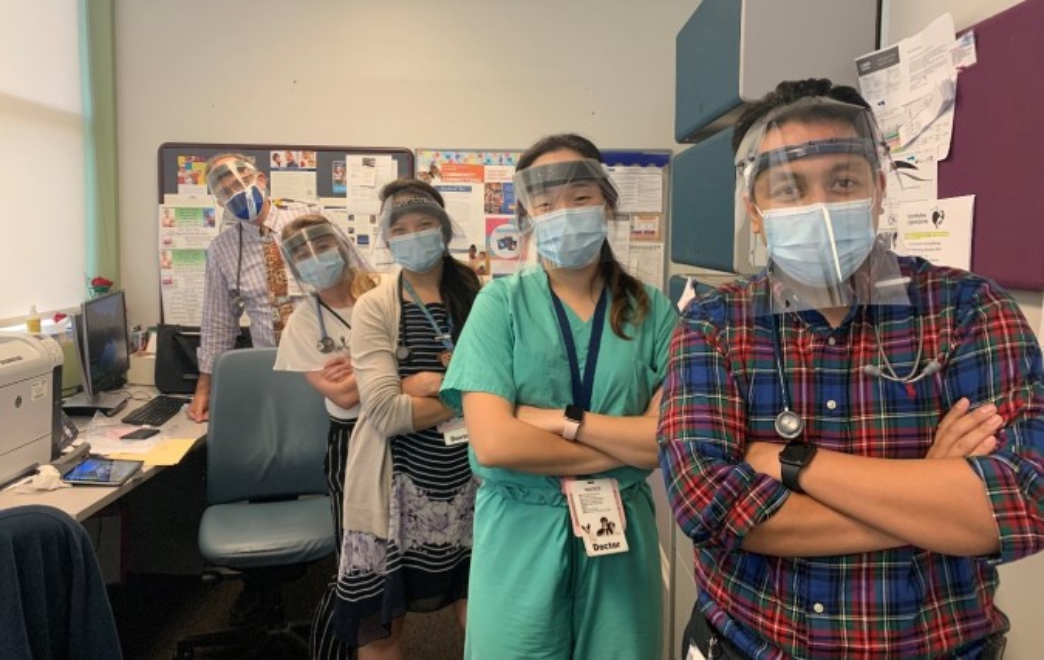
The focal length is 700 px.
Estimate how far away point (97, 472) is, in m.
2.21
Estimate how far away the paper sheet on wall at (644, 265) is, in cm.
378.6
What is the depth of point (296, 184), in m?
3.68
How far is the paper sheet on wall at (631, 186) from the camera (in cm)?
373.0
